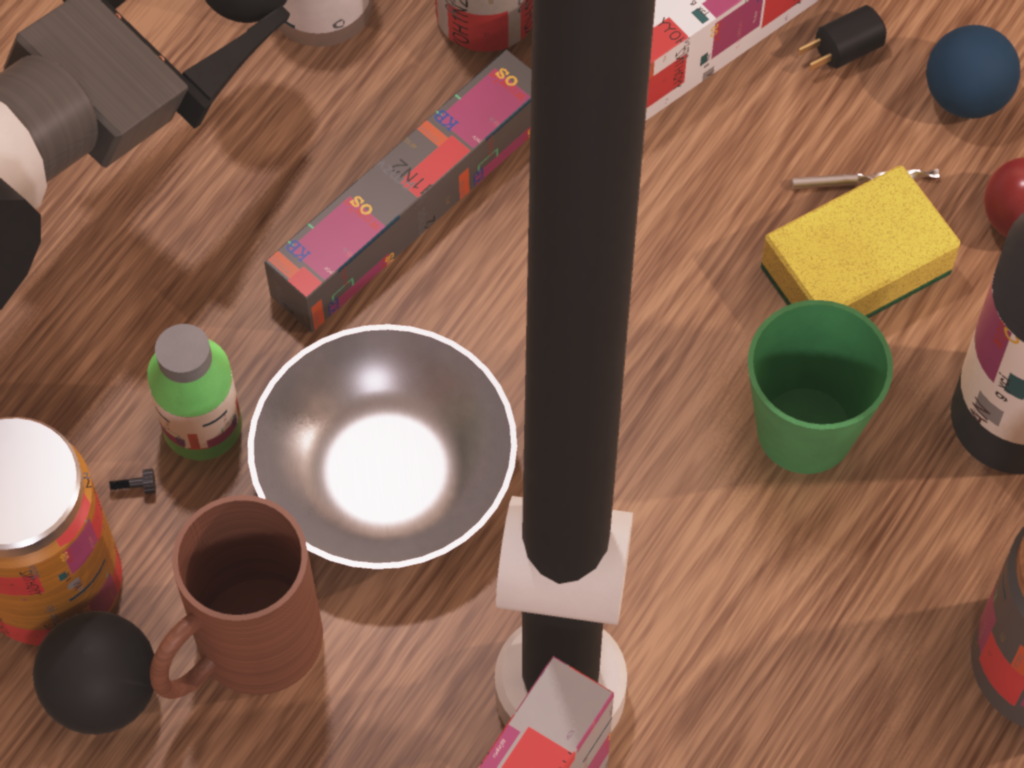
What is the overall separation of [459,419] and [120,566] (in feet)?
0.691

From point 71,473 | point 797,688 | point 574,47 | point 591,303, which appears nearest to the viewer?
point 574,47

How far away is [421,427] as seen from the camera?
4.936 feet

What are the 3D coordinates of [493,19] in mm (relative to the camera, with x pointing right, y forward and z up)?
(-11, 1585, 223)

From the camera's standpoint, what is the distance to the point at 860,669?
1.442 meters

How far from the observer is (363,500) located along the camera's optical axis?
4.870 ft

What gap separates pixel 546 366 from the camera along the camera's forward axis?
106.9cm

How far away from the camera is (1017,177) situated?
1.524 metres

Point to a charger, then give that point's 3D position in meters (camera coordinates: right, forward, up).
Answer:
(848, 38), at (0.207, 1.597, 0.212)

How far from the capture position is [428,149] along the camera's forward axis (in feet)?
5.056

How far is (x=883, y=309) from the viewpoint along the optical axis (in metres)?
1.539

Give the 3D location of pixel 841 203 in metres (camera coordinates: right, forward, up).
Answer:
(0.194, 1.530, 0.106)

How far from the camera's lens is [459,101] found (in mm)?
1556

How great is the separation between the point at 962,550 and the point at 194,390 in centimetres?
44.2

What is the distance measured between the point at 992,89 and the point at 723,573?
13.47 inches

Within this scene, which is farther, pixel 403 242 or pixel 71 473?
pixel 403 242

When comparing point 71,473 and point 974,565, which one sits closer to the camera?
point 71,473

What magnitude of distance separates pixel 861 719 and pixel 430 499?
0.273m

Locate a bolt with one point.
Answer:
(137,482)
